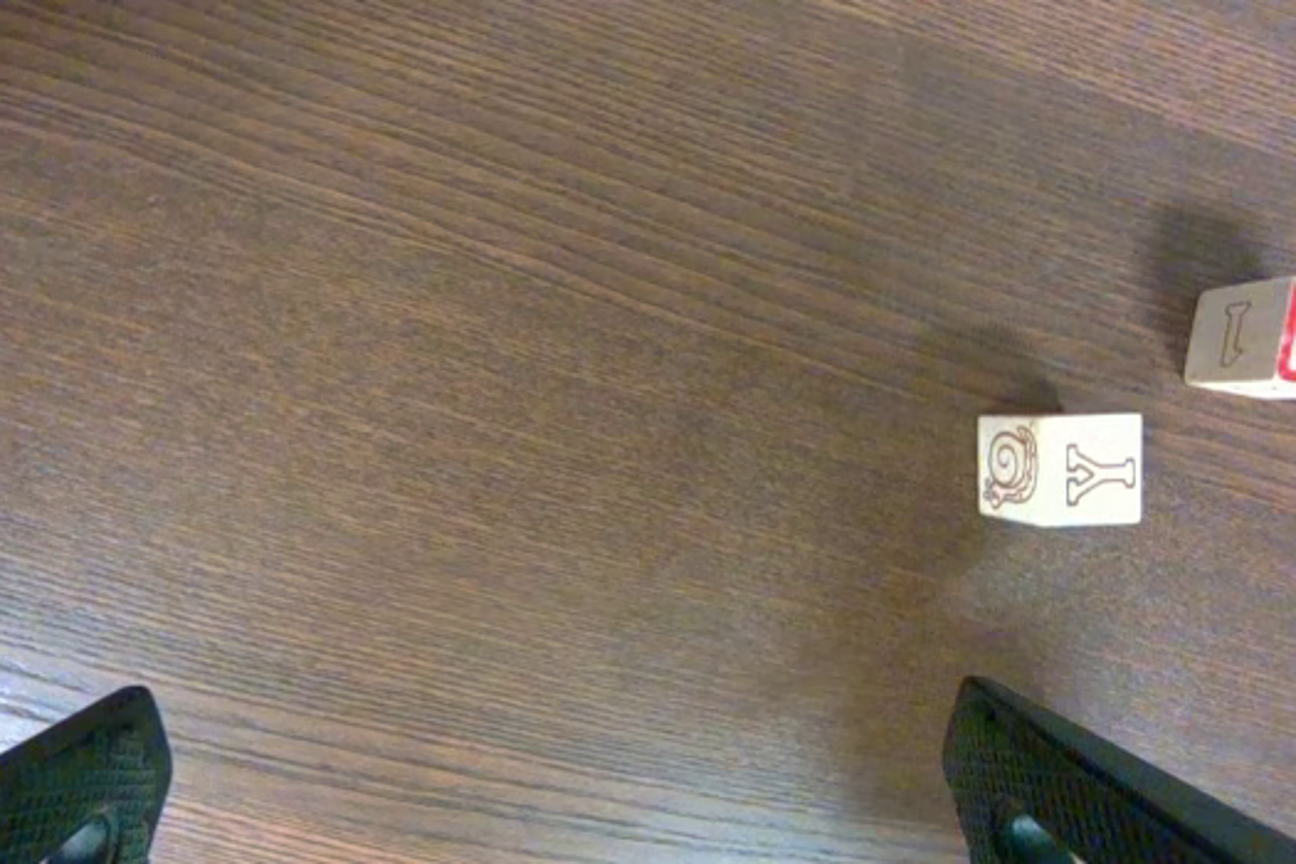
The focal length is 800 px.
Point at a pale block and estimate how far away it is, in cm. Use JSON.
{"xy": [1057, 460], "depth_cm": 21.6}
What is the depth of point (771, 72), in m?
0.238
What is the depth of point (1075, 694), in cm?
25.1
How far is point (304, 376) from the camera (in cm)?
23.3
